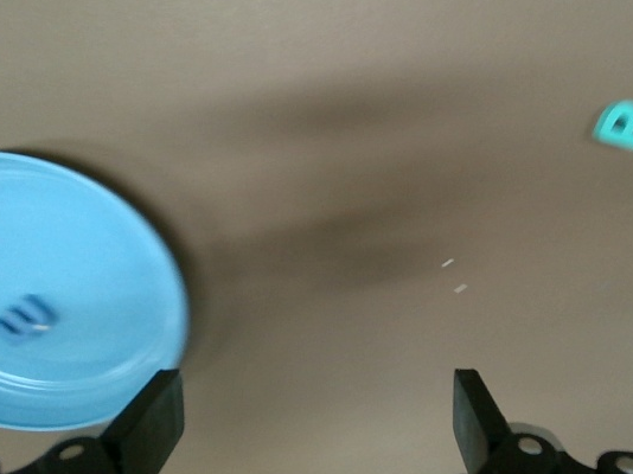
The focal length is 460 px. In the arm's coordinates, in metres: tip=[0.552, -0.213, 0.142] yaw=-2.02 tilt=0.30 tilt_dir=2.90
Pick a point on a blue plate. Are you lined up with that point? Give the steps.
Blue plate: at (85, 260)
Spot straight below the gripper: (317, 216)
Offset right in the picture: about -0.150 m
Offset up in the picture: about -0.021 m
Picture right, in the arm's axes = (cos(yaw), sin(yaw)) = (cos(-2.02), sin(-2.02)) = (-0.434, -0.901)
Picture up, in the arm's axes = (-sin(yaw), cos(yaw)) = (0.901, -0.434)
Move = offset right * picture right + offset up * picture up = -0.150 * (-0.434, -0.901) + (-0.021) * (0.901, -0.434) = (0.046, 0.144) m
Goal = tip + move = (0.552, -0.213) + (0.046, 0.144) = (0.598, -0.069) m
Distance to move = sqrt(0.046^2 + 0.144^2) = 0.151 m
Lined up (within 0.02 m)? 0.151 >= 0.02, so no
